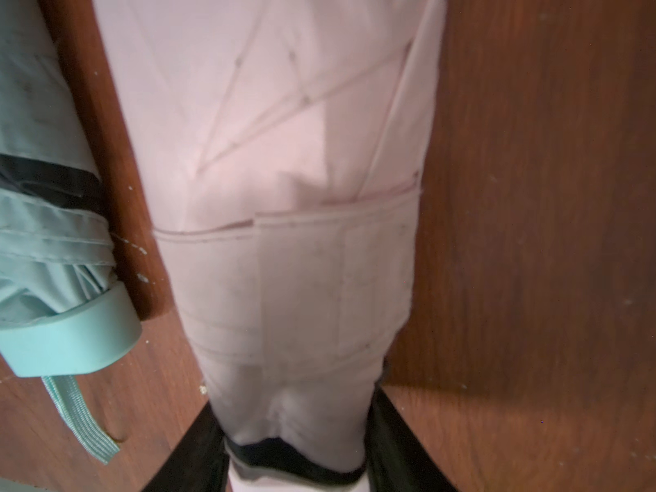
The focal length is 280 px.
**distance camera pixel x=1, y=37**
6.4 cm

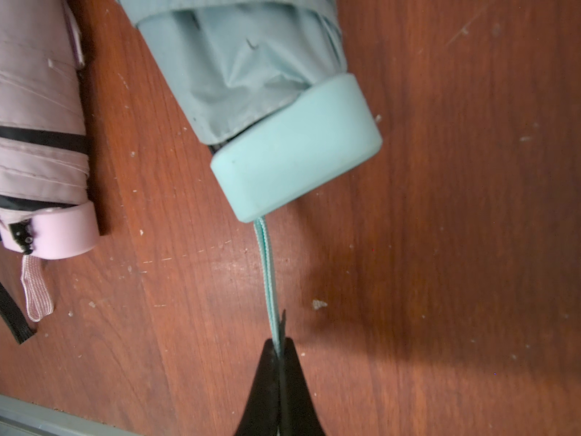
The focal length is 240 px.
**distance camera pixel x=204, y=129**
7.1 cm

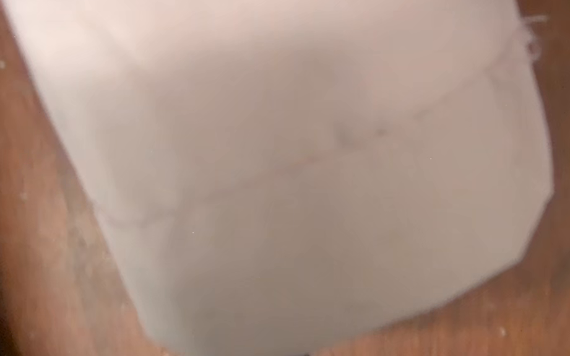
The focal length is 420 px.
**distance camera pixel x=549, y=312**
10.7 cm

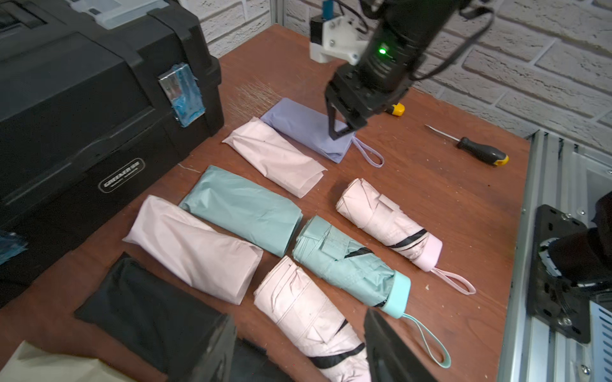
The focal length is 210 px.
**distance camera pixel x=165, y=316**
24.1 cm

